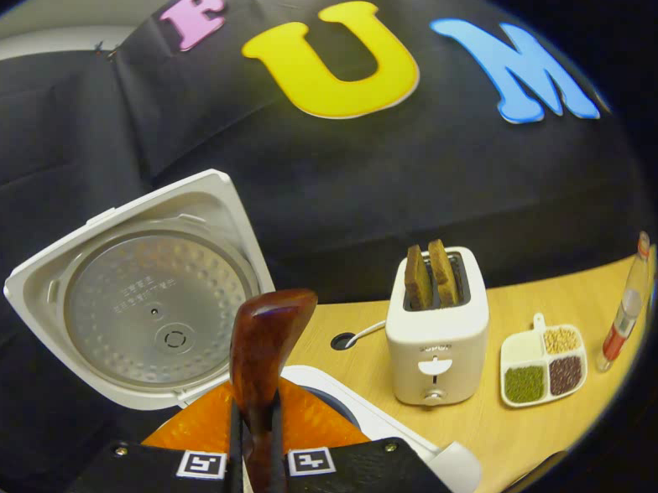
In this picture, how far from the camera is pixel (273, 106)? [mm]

507mm

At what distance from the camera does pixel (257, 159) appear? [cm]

56.1cm

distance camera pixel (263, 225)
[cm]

61.6cm

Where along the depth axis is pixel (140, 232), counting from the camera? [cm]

16.9cm

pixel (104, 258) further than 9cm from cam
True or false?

true

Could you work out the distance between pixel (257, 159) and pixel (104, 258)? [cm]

47.0cm

